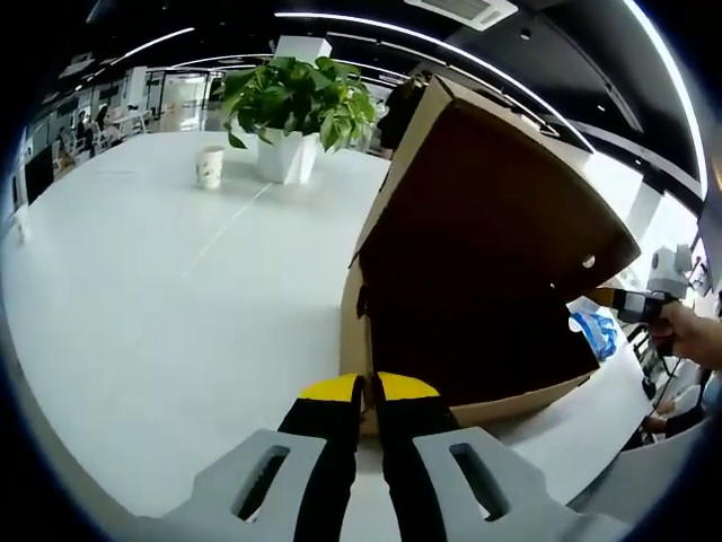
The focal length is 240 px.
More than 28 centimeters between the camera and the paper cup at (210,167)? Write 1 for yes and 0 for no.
1
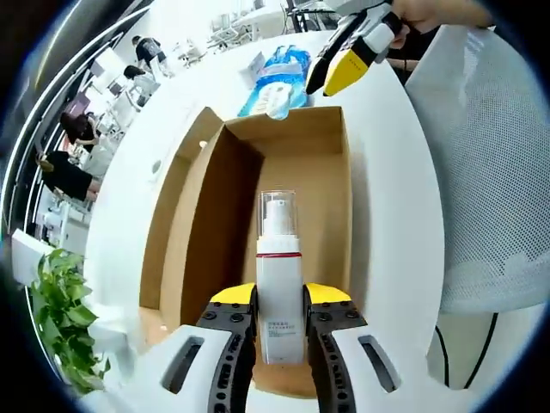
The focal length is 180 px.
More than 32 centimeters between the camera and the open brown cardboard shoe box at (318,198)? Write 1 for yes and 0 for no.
0
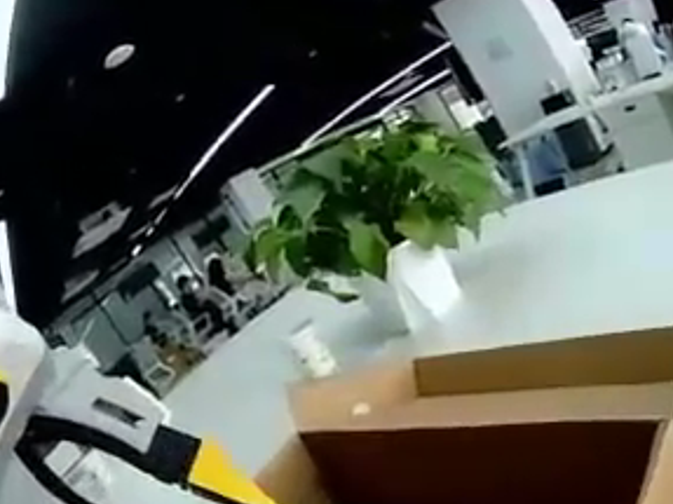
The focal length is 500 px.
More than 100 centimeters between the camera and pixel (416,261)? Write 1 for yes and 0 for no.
0
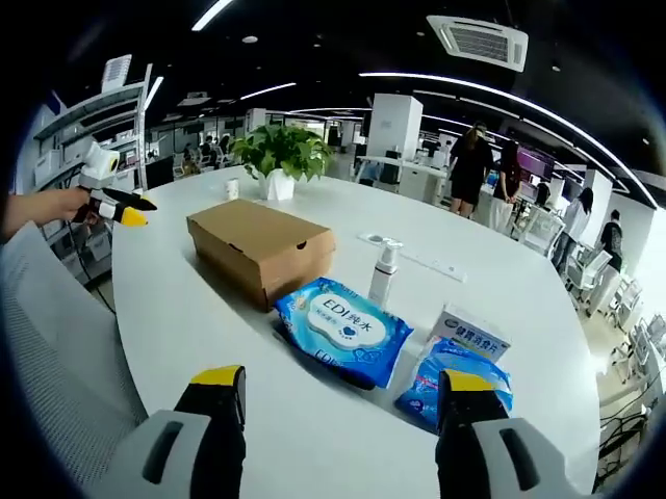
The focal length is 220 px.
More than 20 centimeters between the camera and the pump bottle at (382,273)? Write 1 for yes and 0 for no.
1
